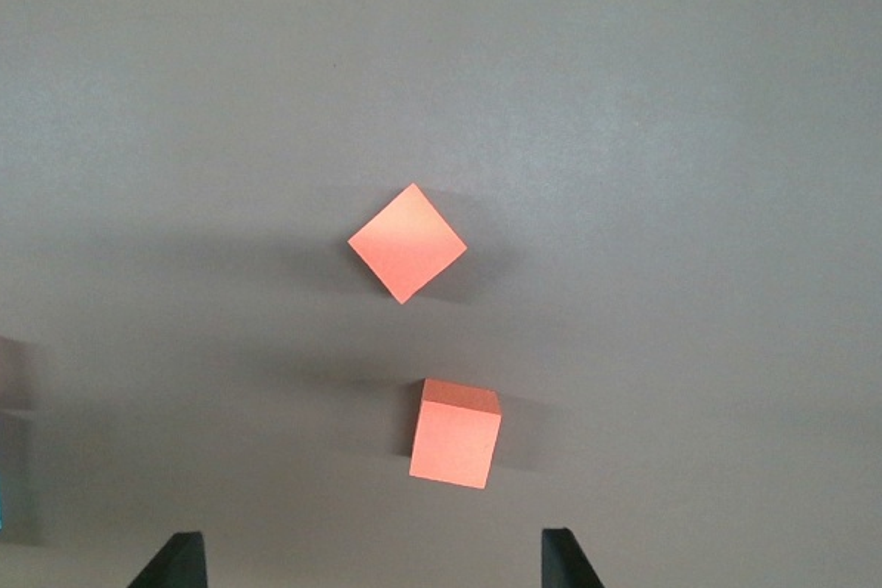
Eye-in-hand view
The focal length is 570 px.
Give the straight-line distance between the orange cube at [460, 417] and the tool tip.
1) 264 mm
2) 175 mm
1
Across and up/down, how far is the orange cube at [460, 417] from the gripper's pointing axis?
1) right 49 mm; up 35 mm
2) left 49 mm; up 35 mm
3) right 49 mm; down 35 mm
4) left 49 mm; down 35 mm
3
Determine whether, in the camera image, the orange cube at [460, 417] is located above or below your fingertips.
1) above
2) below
1
